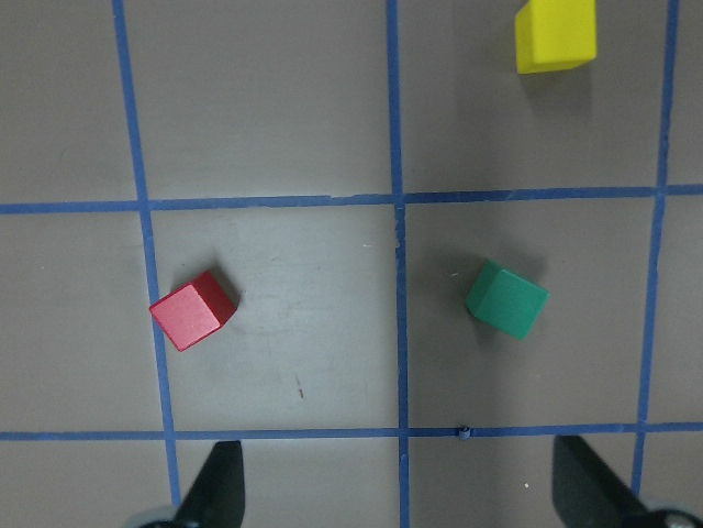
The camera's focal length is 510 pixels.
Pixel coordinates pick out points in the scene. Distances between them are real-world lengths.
need distance point (x=90, y=433) to point (x=108, y=444)
2 centimetres
Tell me the distance between point (x=583, y=199) and point (x=484, y=57).
16 centimetres
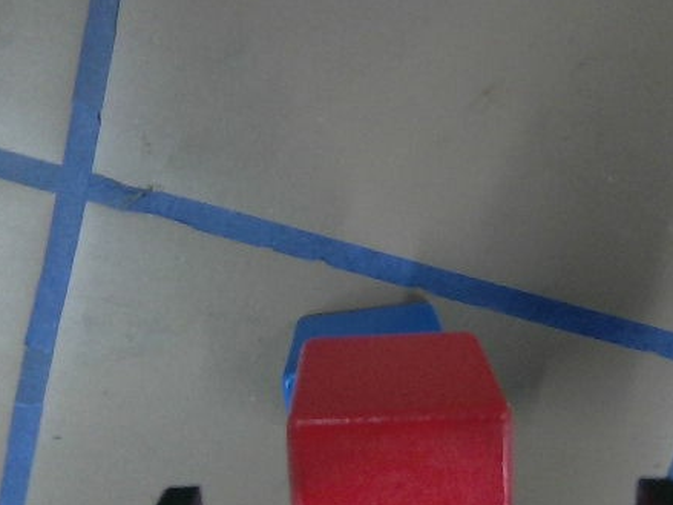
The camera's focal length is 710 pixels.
need distance point (x=408, y=361) to point (x=609, y=307)
10 centimetres
Tell me the distance between point (x=55, y=332) and point (x=667, y=192).
22 centimetres
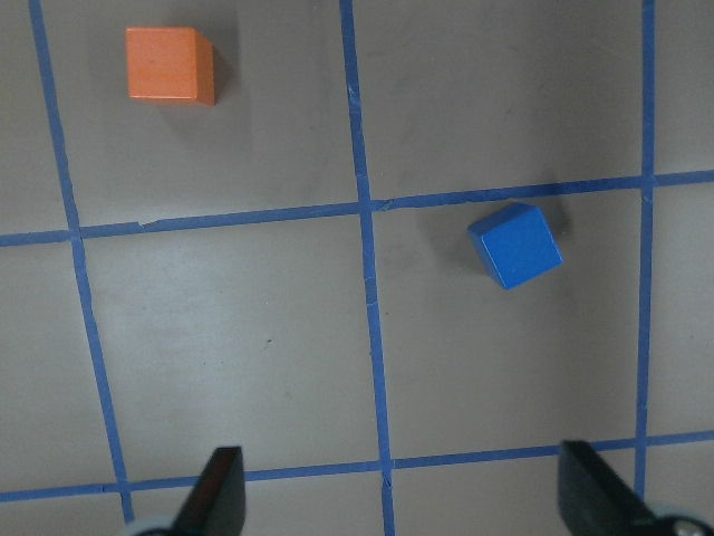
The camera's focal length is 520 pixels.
need distance point (x=241, y=78) to point (x=231, y=249)
14 centimetres
Tell me the distance between point (x=46, y=89) and point (x=432, y=297).
36 centimetres
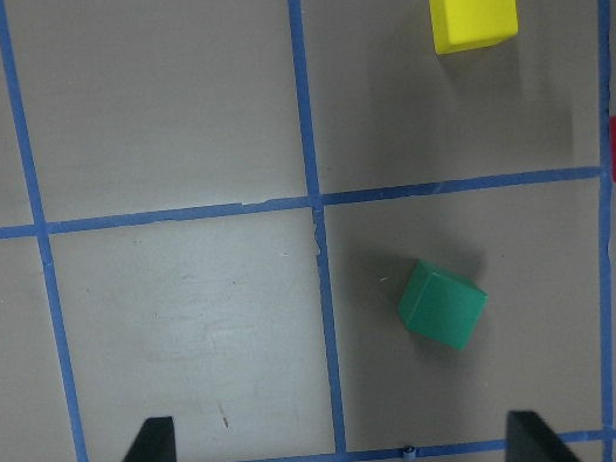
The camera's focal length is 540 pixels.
need distance point (x=241, y=460) to point (x=115, y=94)
34 centimetres
Tell me the distance between point (x=69, y=158) and point (x=22, y=356).
19 centimetres
